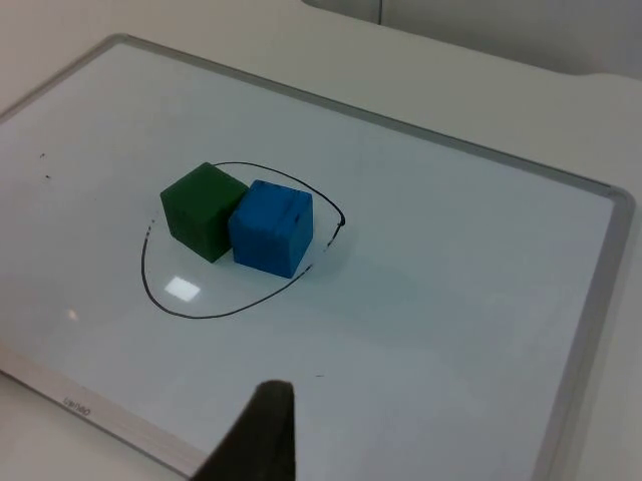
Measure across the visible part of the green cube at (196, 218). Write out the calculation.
Physical size ≈ 6.5 cm
Endpoints: (181, 242), (226, 174)
Apparent size = √((226 - 181)² + (242 - 174)²) = 82 px
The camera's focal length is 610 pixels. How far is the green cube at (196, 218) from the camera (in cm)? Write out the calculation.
Distance = focal length × physical size / apparent size = 610 × 6.5 / 82 = 48.4 cm
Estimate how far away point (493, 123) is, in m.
0.60
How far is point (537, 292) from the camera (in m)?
0.47
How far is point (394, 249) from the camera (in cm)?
49.4
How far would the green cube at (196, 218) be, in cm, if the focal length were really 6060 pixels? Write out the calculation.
Distance = focal length × physical size / apparent size = 6060 × 6.5 / 82 = 480.4 cm
